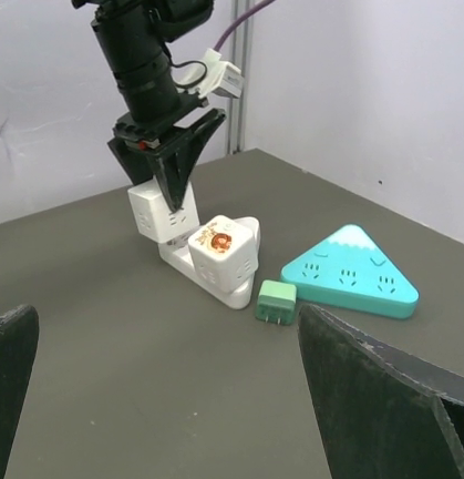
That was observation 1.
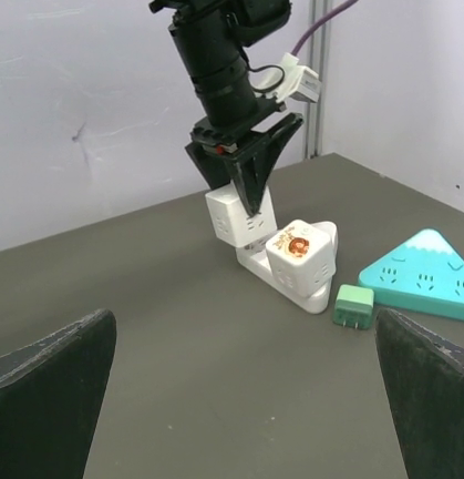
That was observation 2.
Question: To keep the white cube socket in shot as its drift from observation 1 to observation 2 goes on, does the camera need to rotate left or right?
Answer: Right.

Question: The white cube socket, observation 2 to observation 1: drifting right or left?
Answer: Left.

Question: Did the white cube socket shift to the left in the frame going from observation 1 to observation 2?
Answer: No.

